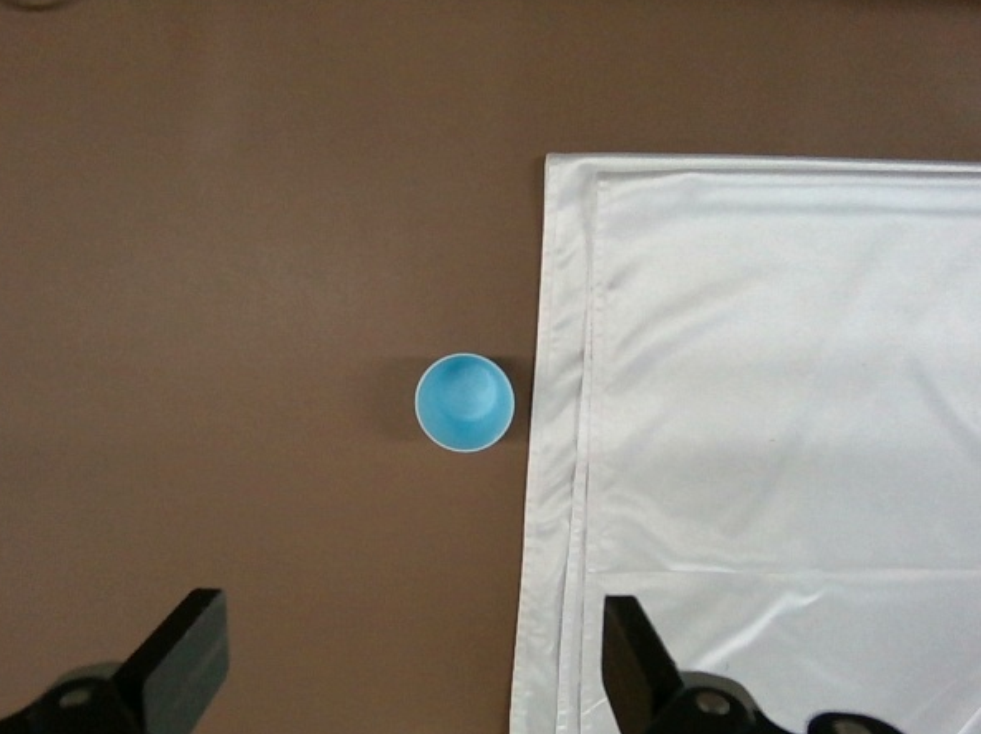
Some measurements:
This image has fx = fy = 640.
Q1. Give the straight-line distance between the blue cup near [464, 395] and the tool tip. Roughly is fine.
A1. I'd put it at 0.39 metres.

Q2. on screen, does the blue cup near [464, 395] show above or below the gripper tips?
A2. In the image, the blue cup near [464, 395] is above the gripper tips.

